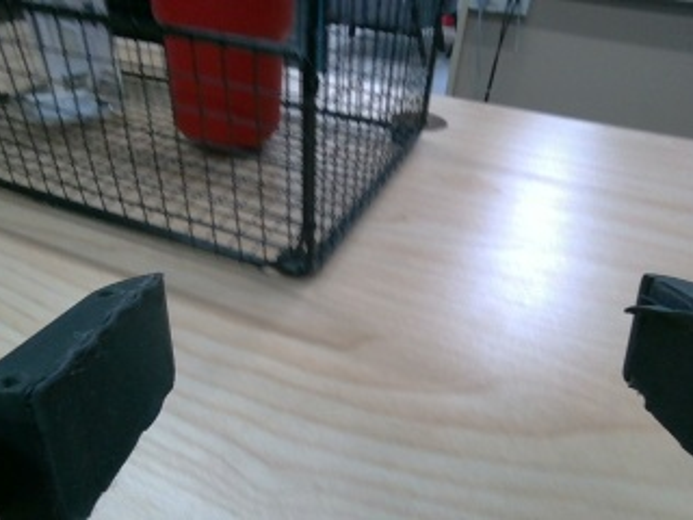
* **point <161, 98> z-depth:** 41.5cm.
* **viewer distance to point <191, 380>:** 17.0cm.
* **point <442, 315> / point <289, 497> distance:** 10.0cm.
